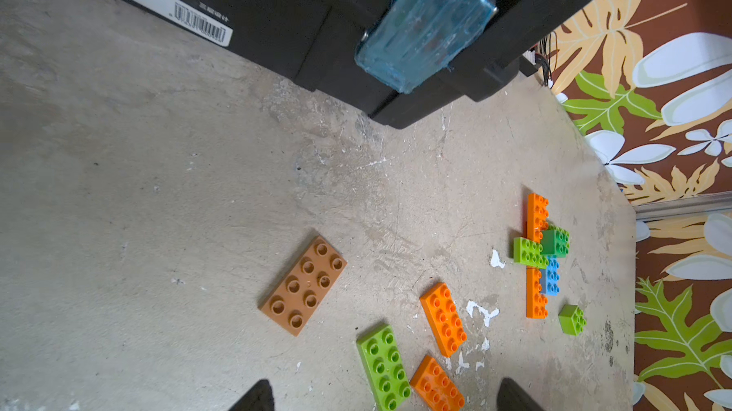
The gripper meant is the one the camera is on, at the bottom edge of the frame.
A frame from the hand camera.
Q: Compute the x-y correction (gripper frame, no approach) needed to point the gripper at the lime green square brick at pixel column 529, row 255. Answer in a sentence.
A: It's 18.2 centimeters right and 8.7 centimeters down.
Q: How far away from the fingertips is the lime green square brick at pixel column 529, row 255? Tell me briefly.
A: Approximately 31.6 centimeters.
